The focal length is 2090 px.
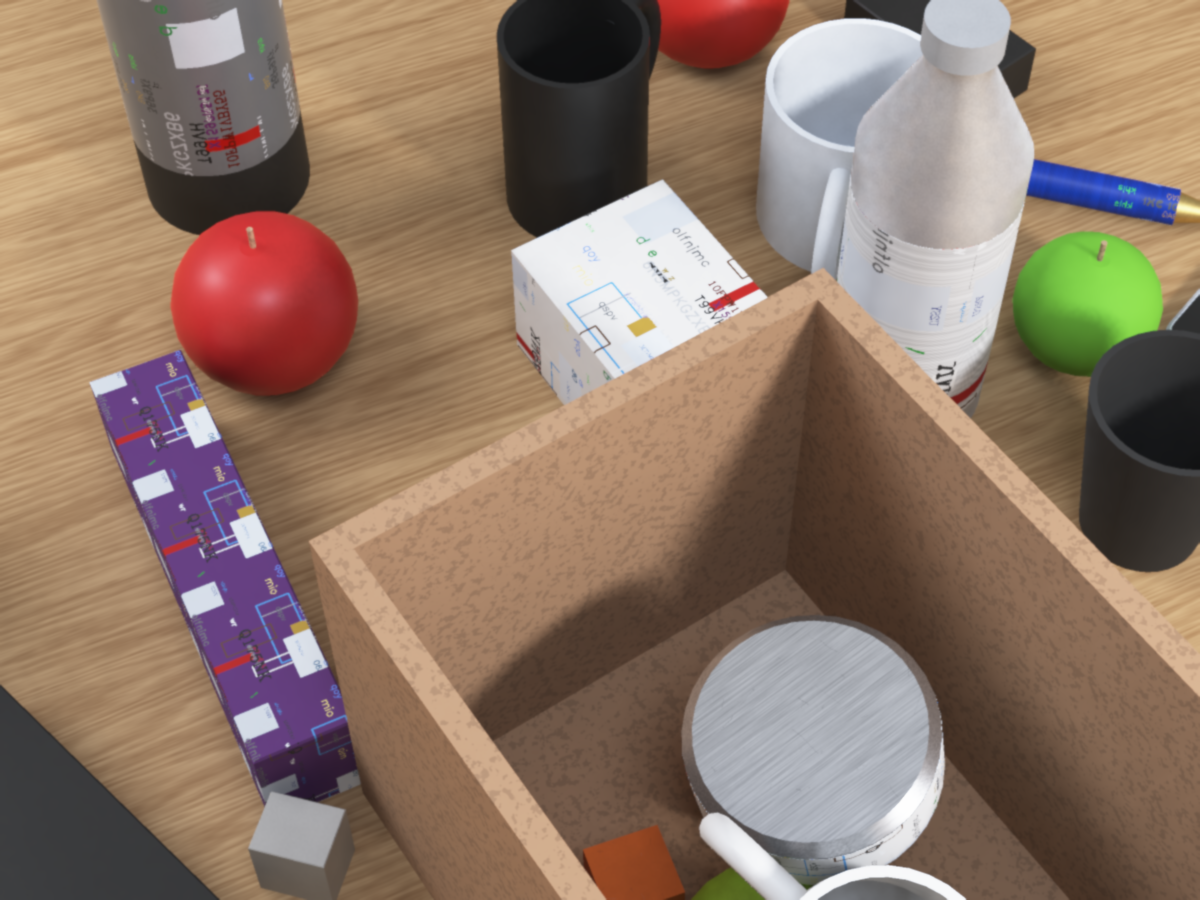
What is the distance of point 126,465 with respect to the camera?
2.675 ft

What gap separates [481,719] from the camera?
77.4cm

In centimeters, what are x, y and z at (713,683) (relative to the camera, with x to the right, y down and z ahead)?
(3.8, 7.7, 69.1)

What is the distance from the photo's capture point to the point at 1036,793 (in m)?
0.73

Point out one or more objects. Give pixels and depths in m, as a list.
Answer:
- mug (574, 124): 0.882 m
- block (302, 848): 0.733 m

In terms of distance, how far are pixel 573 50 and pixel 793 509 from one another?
0.835 ft

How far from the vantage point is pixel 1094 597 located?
637 mm

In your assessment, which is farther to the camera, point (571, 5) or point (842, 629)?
point (571, 5)

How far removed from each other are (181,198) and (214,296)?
0.11 m

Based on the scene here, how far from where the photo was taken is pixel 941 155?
2.463 feet

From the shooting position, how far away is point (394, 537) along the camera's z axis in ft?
2.14

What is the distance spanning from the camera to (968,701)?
748 mm

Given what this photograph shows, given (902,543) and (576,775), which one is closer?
(902,543)

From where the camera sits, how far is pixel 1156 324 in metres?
0.87

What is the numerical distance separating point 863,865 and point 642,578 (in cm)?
14.8

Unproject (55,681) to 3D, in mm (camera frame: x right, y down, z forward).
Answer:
(-212, 90, 812)

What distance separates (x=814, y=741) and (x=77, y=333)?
0.41 metres

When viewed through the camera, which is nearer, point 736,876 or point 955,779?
point 736,876
